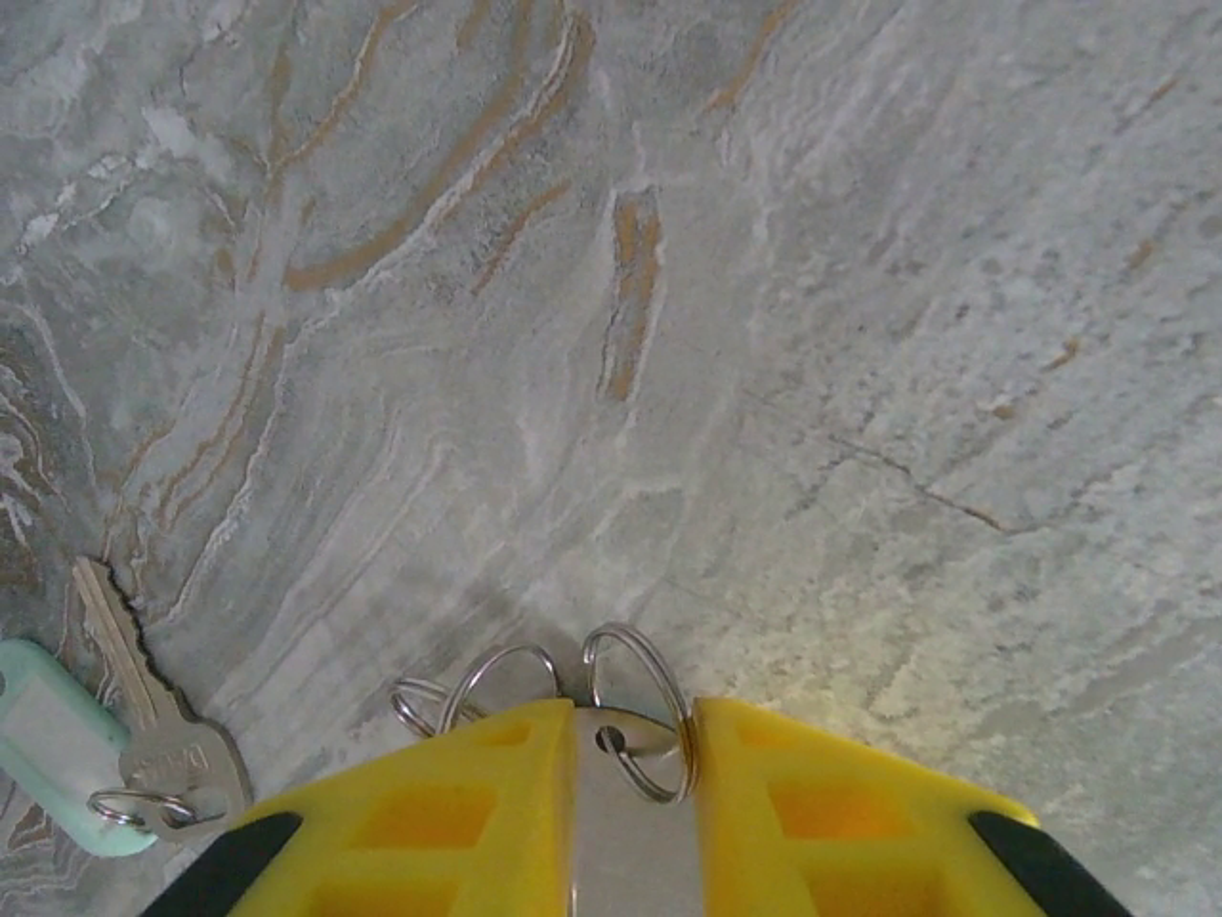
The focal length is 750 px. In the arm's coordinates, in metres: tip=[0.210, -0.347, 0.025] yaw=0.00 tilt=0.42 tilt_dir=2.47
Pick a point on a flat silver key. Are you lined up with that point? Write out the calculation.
Flat silver key: pixel (631, 831)
Spot straight below the gripper: (648, 714)
Gap right in the image ~ -0.003 m
Gap up in the image ~ -0.020 m
Image right, in the arm's axes = (cos(yaw), sin(yaw)) = (cos(0.00), sin(0.00)) = (1.000, 0.000)
Image up, in the arm's axes = (-sin(yaw), cos(yaw)) = (0.000, 1.000)
Move = gap right * image right + gap up * image up = -0.003 * (1.000, 0.000) + (-0.020) * (0.000, 1.000) = (-0.003, -0.020) m
New position = tip + move = (0.210, -0.347) + (-0.003, -0.020) = (0.207, -0.367) m
Distance to move = sqrt((-0.003)**2 + (-0.020)**2) = 0.02022 m
Lined up (within 0.02 m)? 0.02022 >= 0.02, so no
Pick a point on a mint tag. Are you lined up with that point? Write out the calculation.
Mint tag: pixel (48, 736)
Spot straight below the gripper: (648, 714)
Gap right in the image ~ -0.115 m
Gap up in the image ~ -0.024 m
Image right, in the arm's axes = (cos(yaw), sin(yaw)) = (cos(0.00), sin(0.00)) = (1.000, 0.000)
Image up, in the arm's axes = (-sin(yaw), cos(yaw)) = (0.000, 1.000)
Move = gap right * image right + gap up * image up = -0.115 * (1.000, 0.000) + (-0.024) * (0.000, 1.000) = (-0.115, -0.024) m
New position = tip + move = (0.210, -0.347) + (-0.115, -0.024) = (0.095, -0.371) m
Distance to move = sqrt((-0.115)**2 + (-0.024)**2) = 0.117 m
Lined up (within 0.02 m)? 0.117 >= 0.02, so no
